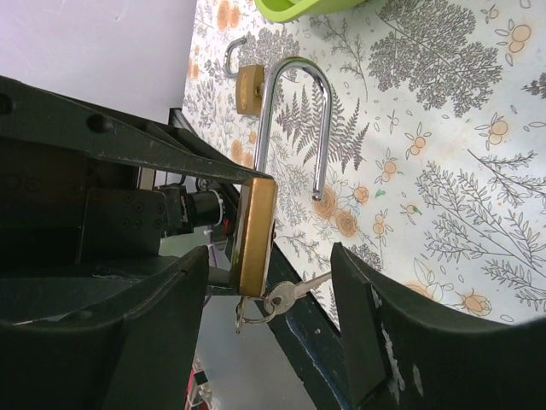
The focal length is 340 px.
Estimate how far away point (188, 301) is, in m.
0.111
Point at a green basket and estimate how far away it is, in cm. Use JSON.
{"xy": [275, 13], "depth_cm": 29.5}
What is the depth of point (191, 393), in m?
0.843
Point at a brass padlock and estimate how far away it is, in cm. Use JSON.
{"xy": [251, 77], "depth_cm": 45.7}
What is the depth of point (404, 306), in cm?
8.0
